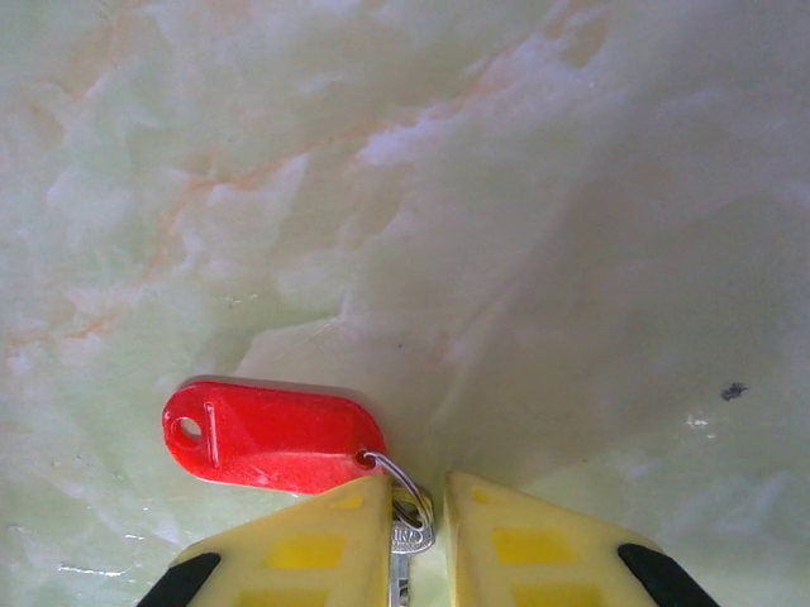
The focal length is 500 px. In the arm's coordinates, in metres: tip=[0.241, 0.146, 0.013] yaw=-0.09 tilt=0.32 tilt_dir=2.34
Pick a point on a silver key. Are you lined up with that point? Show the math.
Silver key: pixel (406, 541)
Spot straight below the gripper: (420, 491)
Error right in the picture ≈ -0.003 m
Error up in the picture ≈ -0.011 m
Picture right, in the arm's axes = (cos(yaw), sin(yaw)) = (cos(-0.09), sin(-0.09)) = (0.996, -0.090)
Picture up, in the arm's axes = (-sin(yaw), cos(yaw)) = (0.090, 0.996)
Move = error right * picture right + error up * picture up = -0.003 * (0.996, -0.090) + (-0.011) * (0.090, 0.996) = (-0.004, -0.011) m
Goal = tip + move = (0.241, 0.146) + (-0.004, -0.011) = (0.237, 0.135) m
Length of the move = sqrt((-0.004)^2 + (-0.011)^2) = 0.012 m
Lined up (within 0.02 m)? 0.012 < 0.02, so yes
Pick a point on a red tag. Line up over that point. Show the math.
Red tag: pixel (271, 435)
Spot straight below the gripper: (420, 491)
Error right in the picture ≈ -0.031 m
Error up in the picture ≈ 0.009 m
Picture right, in the arm's axes = (cos(yaw), sin(yaw)) = (cos(-0.09), sin(-0.09)) = (0.996, -0.090)
Picture up, in the arm's axes = (-sin(yaw), cos(yaw)) = (0.090, 0.996)
Move = error right * picture right + error up * picture up = -0.031 * (0.996, -0.090) + 0.009 * (0.090, 0.996) = (-0.030, 0.012) m
Goal = tip + move = (0.241, 0.146) + (-0.030, 0.012) = (0.211, 0.158) m
Length of the move = sqrt((-0.030)^2 + 0.012^2) = 0.032 m
Lined up already (within 0.02 m)? 0.032 >= 0.02, so no
